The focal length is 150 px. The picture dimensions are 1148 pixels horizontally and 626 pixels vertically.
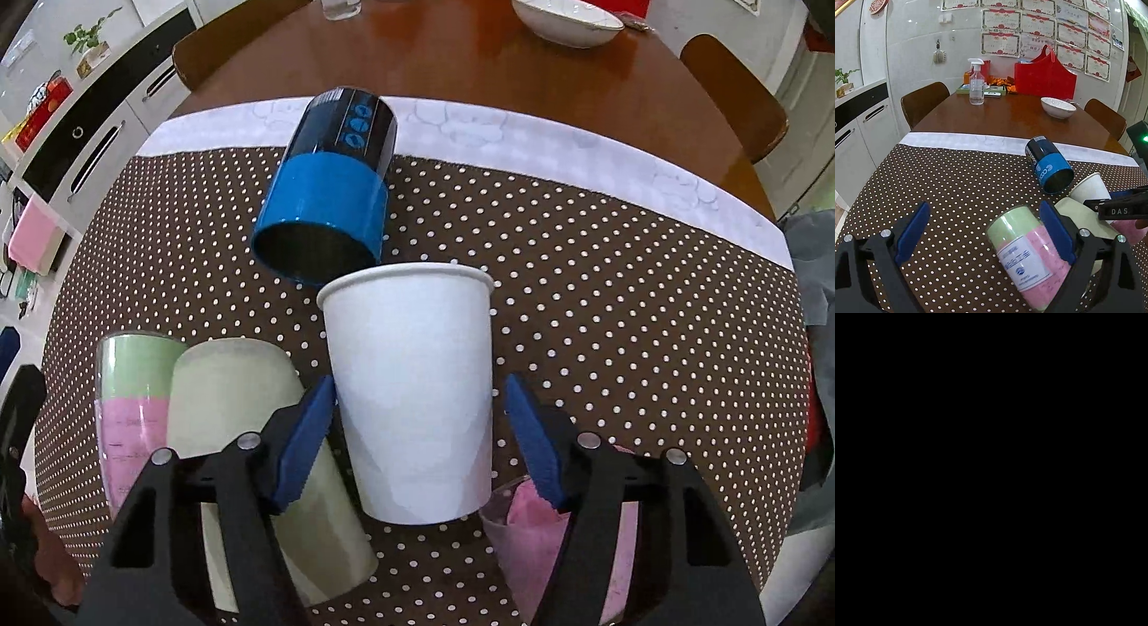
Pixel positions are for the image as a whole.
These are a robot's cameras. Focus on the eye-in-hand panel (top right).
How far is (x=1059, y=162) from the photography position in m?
0.24

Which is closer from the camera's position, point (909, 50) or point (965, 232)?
point (965, 232)

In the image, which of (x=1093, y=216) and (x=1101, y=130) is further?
(x=1101, y=130)

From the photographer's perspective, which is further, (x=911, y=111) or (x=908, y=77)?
(x=908, y=77)

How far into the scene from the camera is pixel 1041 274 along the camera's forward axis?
102mm

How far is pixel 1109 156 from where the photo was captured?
0.38 meters

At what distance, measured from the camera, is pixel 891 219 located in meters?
0.19

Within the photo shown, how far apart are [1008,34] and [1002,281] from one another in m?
1.23

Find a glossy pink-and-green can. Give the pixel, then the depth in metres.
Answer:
(1027,256), 0.118 metres

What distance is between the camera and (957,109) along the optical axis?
0.59 m

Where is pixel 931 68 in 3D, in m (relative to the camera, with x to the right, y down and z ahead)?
(-0.467, -0.701, 0.968)

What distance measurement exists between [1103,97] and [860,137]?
6.696 ft

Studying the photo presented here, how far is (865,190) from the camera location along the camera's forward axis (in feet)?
0.74

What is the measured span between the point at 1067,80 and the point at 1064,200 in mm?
932

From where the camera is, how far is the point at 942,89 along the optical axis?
0.82 m

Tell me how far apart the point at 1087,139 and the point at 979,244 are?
497mm

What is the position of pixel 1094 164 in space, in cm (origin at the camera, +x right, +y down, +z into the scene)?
(28.5, 2.0, 34.2)

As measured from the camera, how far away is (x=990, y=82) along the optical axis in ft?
3.06
